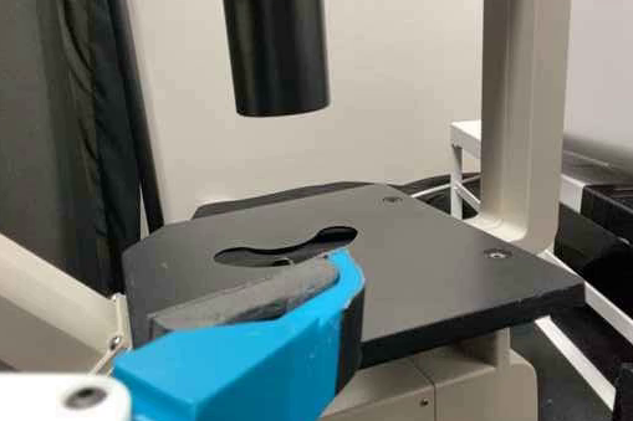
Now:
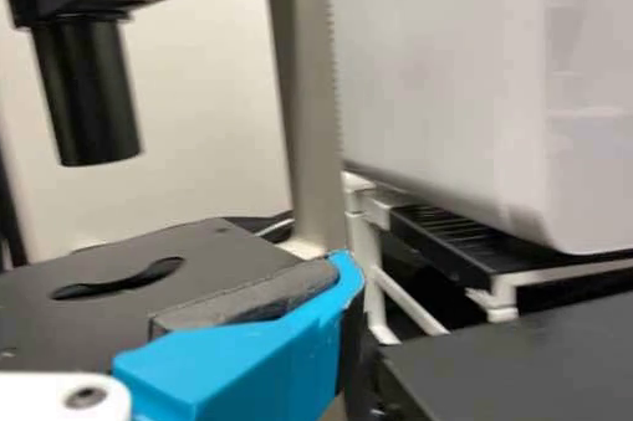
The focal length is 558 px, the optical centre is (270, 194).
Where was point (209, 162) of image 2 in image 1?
[346, 123]
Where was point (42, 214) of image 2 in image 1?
[177, 167]
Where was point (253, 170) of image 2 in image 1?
[392, 135]
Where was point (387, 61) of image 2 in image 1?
[607, 6]
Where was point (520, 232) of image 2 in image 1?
out of view
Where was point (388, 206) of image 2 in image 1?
[582, 183]
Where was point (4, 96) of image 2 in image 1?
[147, 48]
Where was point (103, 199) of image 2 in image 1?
[236, 156]
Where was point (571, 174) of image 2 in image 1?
out of view
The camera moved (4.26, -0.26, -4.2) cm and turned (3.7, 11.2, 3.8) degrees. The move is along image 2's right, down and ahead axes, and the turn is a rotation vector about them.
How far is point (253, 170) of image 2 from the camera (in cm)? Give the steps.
In image 1: (392, 135)
Lens distortion: small
Without the rotation = (392, 135) rotated by (-3.7, -11.2, -3.8) degrees = (278, 168)
Parallax in x = 278 − 253 = 25 px
Pixels from centre = 278 − 270 = 8 px
Depth = (focal length × move right − pixels from centre × move ahead) / parallax = (558 × 4.26 − 8 × (-4.2)) / 25 = (2377.08 − (-33.6)) / 25 = 2410.68 / 25 = 96.4 cm
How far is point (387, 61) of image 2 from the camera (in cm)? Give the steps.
In image 1: (607, 6)
Lens distortion: small
Without the rotation = (607, 6) rotated by (-3.7, -11.2, -3.8) degrees = (457, 44)
Parallax in x = 457 − 387 = 70 px
Pixels from centre = 457 − 270 = 187 px
Depth = (focal length × move right − pixels from centre × move ahead) / parallax = (558 × 4.26 − 187 × (-4.2)) / 70 = (2377.08 − (-785.4)) / 70 = 3162.48 / 70 = 45.2 cm
